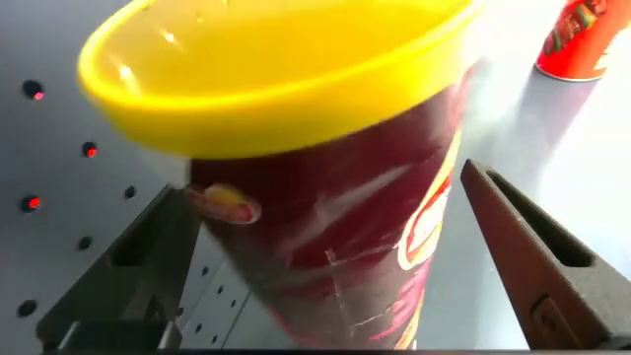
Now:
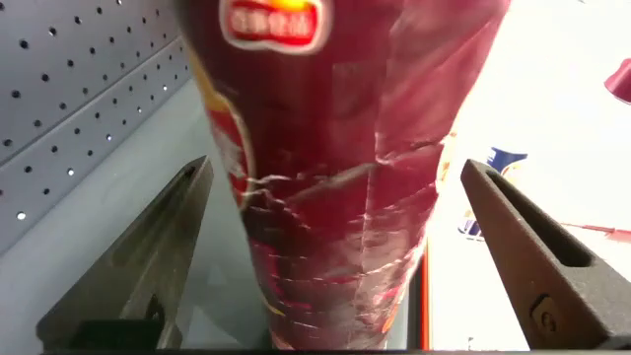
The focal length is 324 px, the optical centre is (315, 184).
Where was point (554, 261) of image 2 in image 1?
on the gripper
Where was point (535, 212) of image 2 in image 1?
on the gripper
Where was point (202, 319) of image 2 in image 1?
out of view
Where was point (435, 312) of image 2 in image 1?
out of view
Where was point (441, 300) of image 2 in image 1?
out of view
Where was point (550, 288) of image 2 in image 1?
on the gripper
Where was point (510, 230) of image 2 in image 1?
on the gripper
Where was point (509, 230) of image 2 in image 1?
on the gripper
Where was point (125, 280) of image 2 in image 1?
on the gripper
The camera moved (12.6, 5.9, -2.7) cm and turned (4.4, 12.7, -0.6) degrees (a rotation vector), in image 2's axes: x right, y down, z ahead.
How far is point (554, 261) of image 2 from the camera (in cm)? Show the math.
Match in image 1: it moves with the camera, so can't triangulate
Depth: about 7.6 cm
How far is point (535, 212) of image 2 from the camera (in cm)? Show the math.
Match in image 1: it moves with the camera, so can't triangulate
Depth: about 9.1 cm
